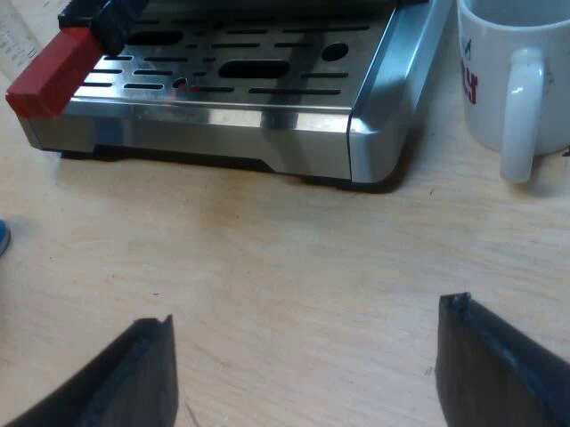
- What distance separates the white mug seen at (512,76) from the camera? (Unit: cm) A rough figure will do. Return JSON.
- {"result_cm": 28}
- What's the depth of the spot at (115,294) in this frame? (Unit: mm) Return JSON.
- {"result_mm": 371}
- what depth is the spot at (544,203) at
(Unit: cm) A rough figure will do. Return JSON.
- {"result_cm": 32}
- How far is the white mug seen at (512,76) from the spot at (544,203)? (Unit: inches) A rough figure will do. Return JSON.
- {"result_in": 3}
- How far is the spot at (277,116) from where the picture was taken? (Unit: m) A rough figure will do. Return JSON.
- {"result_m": 0.35}
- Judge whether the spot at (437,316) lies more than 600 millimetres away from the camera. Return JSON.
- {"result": false}
